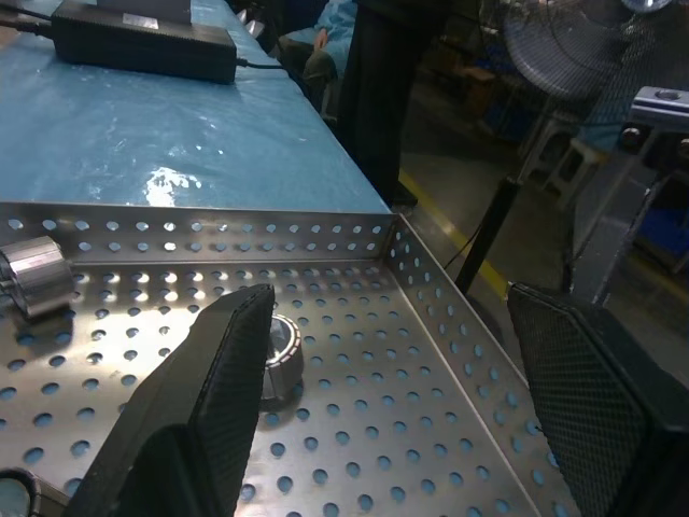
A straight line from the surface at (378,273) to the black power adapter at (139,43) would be 433 millimetres long.
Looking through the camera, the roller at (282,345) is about 210 millimetres away.
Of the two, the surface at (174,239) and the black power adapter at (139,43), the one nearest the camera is the surface at (174,239).
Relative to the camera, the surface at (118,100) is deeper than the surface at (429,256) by 166 millimetres.
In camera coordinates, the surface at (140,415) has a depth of 60 millimetres.
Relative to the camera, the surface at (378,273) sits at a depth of 302 millimetres.
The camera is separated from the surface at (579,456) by 73 millimetres.
